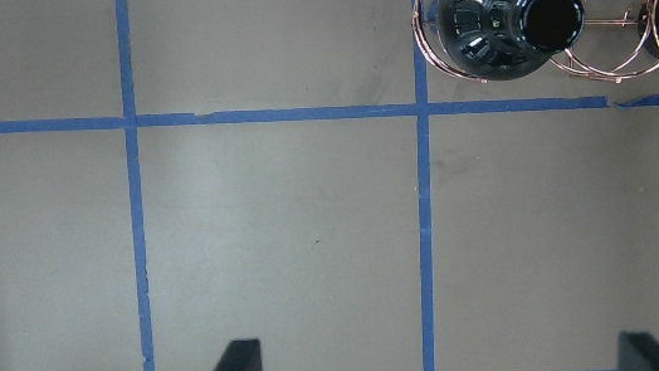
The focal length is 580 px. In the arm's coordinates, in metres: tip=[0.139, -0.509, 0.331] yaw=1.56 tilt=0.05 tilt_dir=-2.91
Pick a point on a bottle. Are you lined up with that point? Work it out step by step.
Bottle: at (520, 35)
Going straight down, the gripper lands at: (413, 186)
Gap right in the picture ≈ 0.039 m
Gap up in the picture ≈ 0.094 m
Picture right, in the arm's axes = (cos(yaw), sin(yaw)) = (cos(1.56), sin(1.56)) = (0.011, 1.000)
Picture up, in the arm's axes = (-sin(yaw), cos(yaw)) = (-1.000, 0.011)
Move = gap right · picture right + gap up · picture up = 0.039 · (0.011, 1.000) + 0.094 · (-1.000, 0.011) = (-0.094, 0.040) m
Target = tip + move = (0.139, -0.509) + (-0.094, 0.040) = (0.045, -0.469) m
Length of the move = √((-0.094)² + 0.040²) = 0.102 m
Lined up (within 0.02 m)? 0.102 ≥ 0.02, so no
